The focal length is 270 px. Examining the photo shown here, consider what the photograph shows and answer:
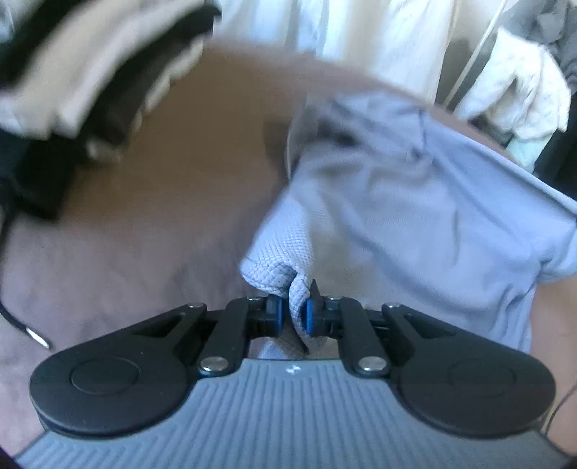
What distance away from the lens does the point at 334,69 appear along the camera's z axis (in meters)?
0.485

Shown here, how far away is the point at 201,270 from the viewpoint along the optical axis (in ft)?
0.648

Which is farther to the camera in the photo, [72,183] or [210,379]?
[72,183]

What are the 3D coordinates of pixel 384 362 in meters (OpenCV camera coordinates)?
(0.024, 0.034, 0.062)

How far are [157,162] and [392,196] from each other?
0.237m

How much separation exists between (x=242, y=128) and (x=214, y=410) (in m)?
0.301

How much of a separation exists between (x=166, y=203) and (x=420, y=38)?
3.188 feet

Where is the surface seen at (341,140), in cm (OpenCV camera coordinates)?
(5.4, -10.1, 28.3)

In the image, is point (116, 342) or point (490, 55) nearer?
point (116, 342)

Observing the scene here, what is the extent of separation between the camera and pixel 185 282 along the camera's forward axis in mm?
188

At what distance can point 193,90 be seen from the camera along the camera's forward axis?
0.321 meters

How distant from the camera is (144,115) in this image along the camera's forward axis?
27.0cm

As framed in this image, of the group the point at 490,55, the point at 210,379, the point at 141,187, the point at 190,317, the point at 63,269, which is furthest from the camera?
the point at 490,55

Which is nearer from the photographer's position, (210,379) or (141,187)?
(210,379)

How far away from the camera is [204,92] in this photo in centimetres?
32.3

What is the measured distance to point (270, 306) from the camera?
106mm

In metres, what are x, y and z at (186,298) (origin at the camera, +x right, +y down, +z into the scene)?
(-0.078, 0.049, 0.182)

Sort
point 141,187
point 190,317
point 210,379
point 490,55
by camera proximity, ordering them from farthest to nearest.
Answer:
point 490,55, point 141,187, point 190,317, point 210,379

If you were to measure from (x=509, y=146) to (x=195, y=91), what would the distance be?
134.6 cm

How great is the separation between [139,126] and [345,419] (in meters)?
0.328

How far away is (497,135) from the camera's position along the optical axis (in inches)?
36.62

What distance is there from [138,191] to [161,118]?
4.51 inches

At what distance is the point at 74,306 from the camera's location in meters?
0.147
